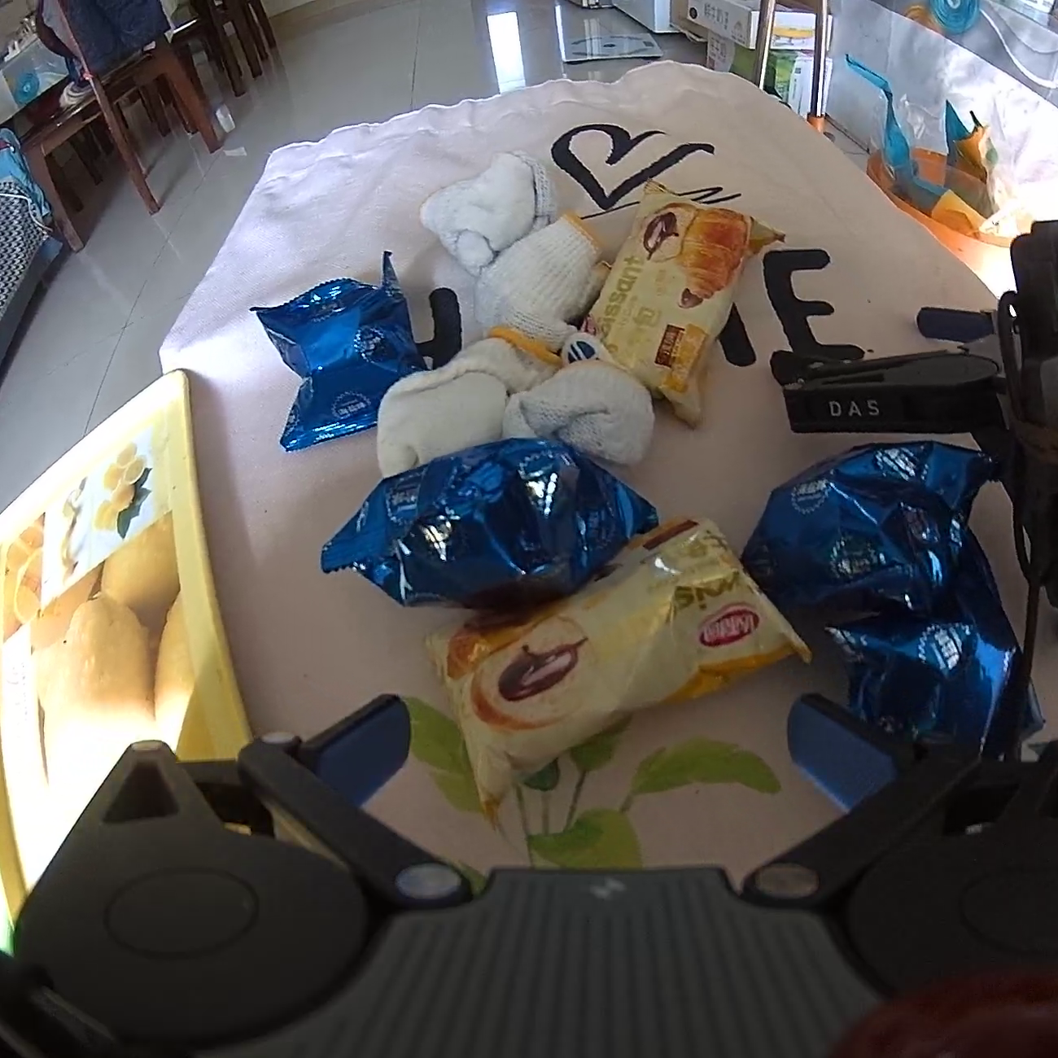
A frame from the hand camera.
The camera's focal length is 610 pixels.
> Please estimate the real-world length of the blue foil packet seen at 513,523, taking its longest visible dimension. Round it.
Tip to tip, the blue foil packet seen at 513,523 measures about 10 cm.
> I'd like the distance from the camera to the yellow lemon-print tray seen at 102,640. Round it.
In this image, the depth of the yellow lemon-print tray seen at 102,640 is roughly 24 cm.
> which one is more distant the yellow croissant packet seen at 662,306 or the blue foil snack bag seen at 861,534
Ranking the yellow croissant packet seen at 662,306 and the blue foil snack bag seen at 861,534 by depth, the farther comes out as the yellow croissant packet.
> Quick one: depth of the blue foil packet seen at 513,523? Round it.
From where the picture was taken, the blue foil packet seen at 513,523 is about 17 cm away.
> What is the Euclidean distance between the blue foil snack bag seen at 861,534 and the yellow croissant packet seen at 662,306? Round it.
The real-world distance between the blue foil snack bag seen at 861,534 and the yellow croissant packet seen at 662,306 is approximately 15 cm.
